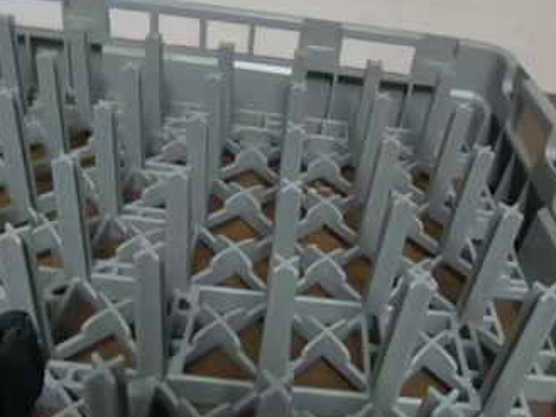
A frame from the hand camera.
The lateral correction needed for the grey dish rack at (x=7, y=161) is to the left.
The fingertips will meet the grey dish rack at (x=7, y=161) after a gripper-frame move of 16.7 cm left, 7.4 cm down and 20.8 cm forward.
